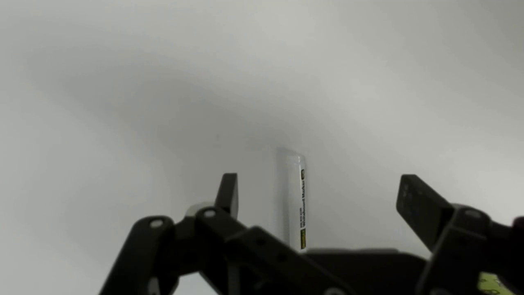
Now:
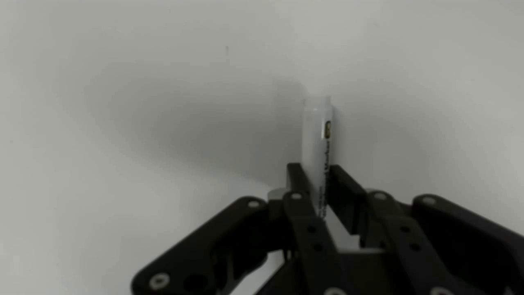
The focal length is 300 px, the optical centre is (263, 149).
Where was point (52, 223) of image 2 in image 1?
[94, 257]
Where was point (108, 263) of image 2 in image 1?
hidden
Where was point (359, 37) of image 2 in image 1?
[300, 128]
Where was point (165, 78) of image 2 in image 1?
[177, 156]
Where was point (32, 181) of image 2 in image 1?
[80, 229]
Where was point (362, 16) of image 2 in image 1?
[301, 116]
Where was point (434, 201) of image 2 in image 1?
on the gripper
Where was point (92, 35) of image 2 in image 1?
[126, 131]
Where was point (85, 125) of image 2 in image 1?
[121, 189]
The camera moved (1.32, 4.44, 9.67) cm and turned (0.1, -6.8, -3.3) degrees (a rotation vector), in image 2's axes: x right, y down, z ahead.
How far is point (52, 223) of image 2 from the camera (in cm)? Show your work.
Same point in image 1: (94, 257)
Lens distortion: small
Corrected for the turn = (94, 257) rotated by (-0.1, 6.8, 3.3) degrees = (133, 243)
Parallax in x = 133 − 52 = 81 px
Pixels from centre = 133 − 263 = -130 px
Depth = (focal length × move right − pixels from centre × move ahead) / parallax = (300 × 1.32 − (-130) × 9.67) / 81 = (396 − (-1257.1)) / 81 = 1653.1 / 81 = 20.4 cm
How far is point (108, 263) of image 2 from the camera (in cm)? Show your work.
Same point in image 1: hidden, so can't triangulate
Depth by eye ≈ 20.6 cm
